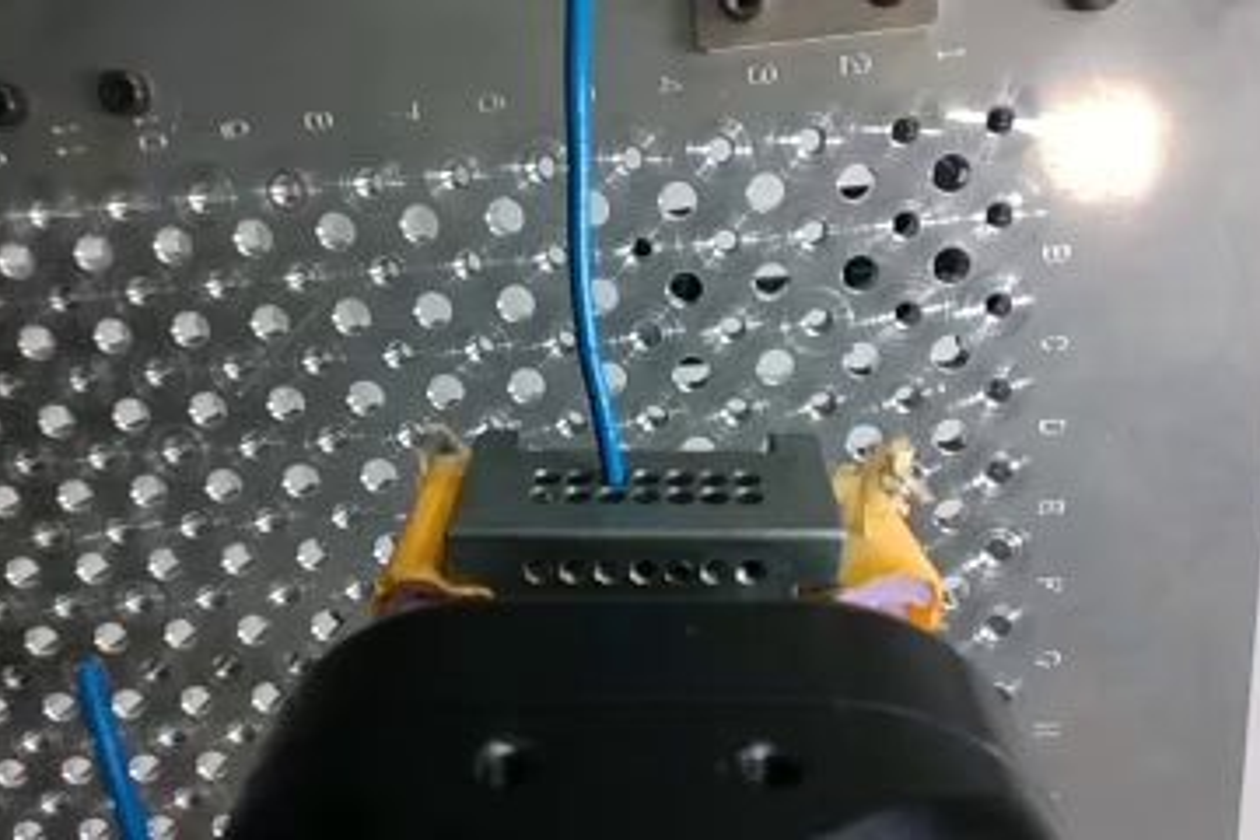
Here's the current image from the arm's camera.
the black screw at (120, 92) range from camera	24.1 cm
